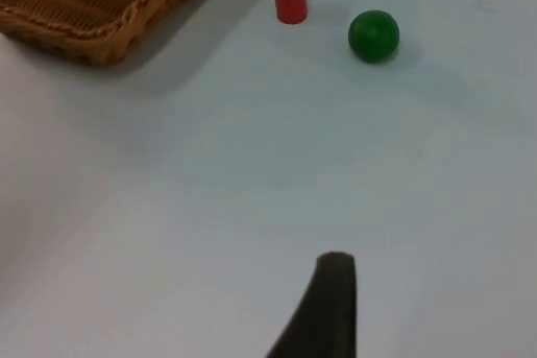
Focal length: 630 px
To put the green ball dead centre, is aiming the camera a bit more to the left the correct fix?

No.

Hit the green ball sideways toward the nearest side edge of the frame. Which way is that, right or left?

Right.

